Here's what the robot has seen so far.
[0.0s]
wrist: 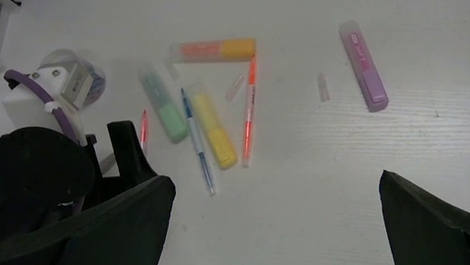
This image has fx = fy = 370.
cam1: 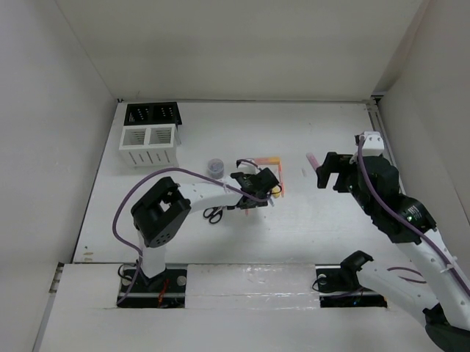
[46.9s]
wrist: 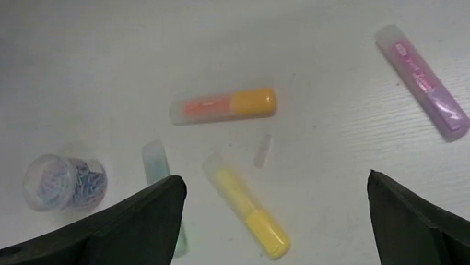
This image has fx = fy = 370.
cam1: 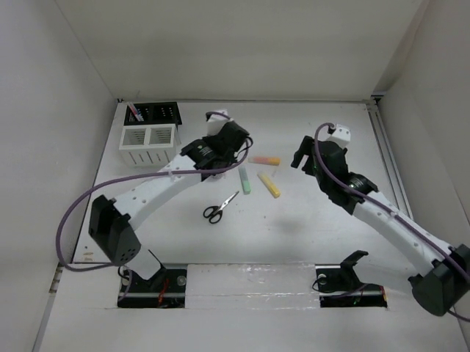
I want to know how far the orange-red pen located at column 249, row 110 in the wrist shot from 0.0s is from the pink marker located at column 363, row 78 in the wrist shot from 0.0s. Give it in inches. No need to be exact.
6 inches.
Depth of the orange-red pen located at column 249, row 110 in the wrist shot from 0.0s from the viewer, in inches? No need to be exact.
18 inches.
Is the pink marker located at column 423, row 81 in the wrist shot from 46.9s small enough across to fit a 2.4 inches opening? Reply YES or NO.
YES.
